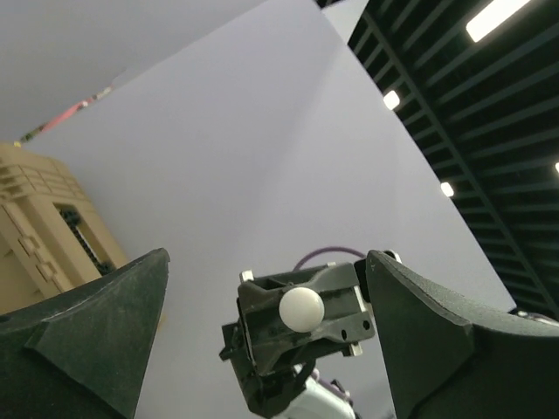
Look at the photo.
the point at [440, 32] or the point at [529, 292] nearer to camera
Looks like the point at [440, 32].
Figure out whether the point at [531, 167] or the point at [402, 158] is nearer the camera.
That would be the point at [402, 158].
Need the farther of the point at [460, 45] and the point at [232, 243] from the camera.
the point at [460, 45]
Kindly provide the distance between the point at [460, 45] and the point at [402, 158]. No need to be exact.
It's about 168 centimeters.
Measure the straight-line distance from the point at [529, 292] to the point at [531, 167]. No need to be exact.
Somewhere around 125 centimeters.
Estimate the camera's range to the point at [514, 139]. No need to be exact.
Its depth is about 209 centimeters.
